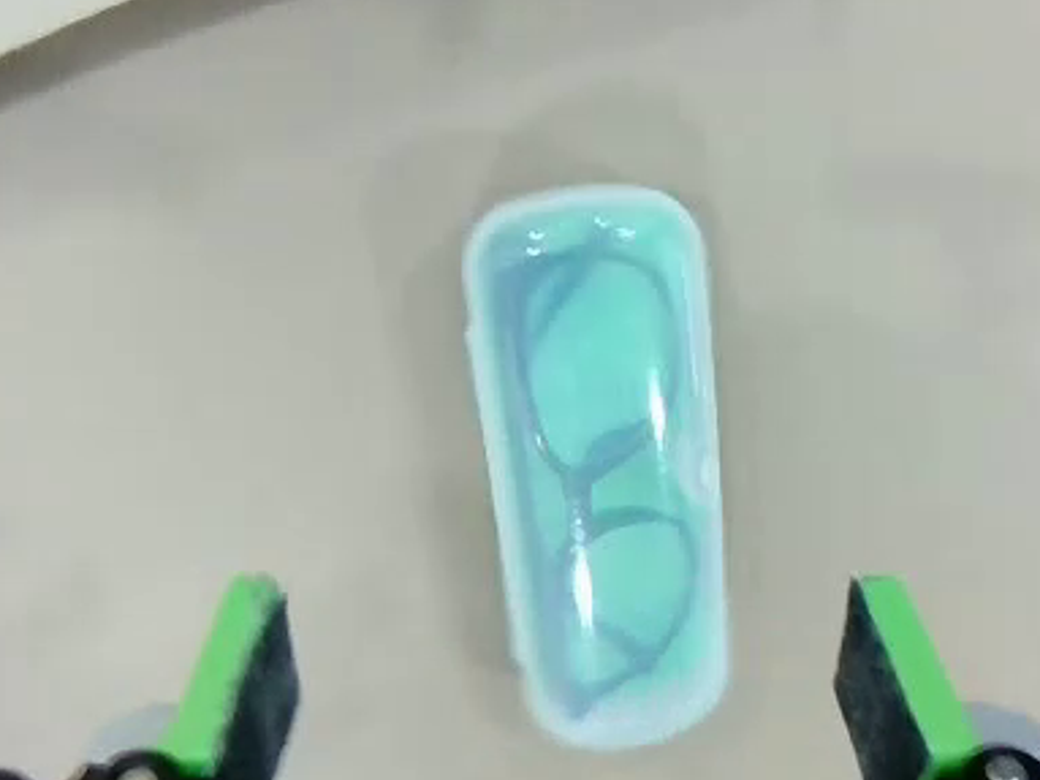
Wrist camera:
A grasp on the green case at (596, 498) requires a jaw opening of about 62 millimetres.
